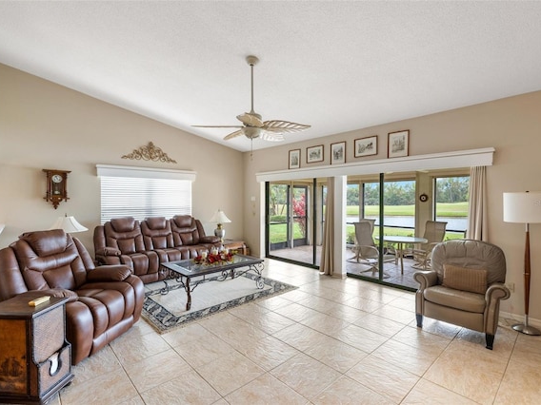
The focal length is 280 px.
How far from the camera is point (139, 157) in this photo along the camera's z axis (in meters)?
5.51

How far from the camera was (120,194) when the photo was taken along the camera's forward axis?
17.5ft

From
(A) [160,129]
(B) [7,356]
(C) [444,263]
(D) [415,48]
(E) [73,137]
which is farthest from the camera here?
(A) [160,129]

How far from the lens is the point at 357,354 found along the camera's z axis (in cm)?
267

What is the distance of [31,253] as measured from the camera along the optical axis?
2.73 m

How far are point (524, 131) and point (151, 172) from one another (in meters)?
5.86

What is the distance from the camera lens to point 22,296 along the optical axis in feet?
7.12

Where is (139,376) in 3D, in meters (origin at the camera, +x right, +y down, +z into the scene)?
(-1.09, 1.45, 2.29)

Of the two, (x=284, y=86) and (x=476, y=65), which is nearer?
(x=476, y=65)

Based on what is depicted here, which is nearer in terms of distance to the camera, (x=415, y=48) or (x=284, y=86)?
(x=415, y=48)

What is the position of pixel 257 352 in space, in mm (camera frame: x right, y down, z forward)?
(-125, 1442, 2685)

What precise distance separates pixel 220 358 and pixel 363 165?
3718 mm

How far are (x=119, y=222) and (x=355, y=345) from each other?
14.0ft

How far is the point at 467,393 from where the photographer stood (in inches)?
85.4

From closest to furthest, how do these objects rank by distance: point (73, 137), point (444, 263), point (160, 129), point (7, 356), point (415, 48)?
point (7, 356)
point (415, 48)
point (444, 263)
point (73, 137)
point (160, 129)

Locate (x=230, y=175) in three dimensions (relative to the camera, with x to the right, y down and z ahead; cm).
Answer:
(-100, -69, 704)

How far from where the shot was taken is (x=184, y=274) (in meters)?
3.68

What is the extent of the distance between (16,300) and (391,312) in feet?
12.8

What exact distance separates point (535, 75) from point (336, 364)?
358 cm

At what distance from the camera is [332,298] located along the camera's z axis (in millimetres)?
4129

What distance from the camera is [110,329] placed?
2677mm

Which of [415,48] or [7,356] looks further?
[415,48]

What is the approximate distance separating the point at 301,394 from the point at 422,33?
3131 mm
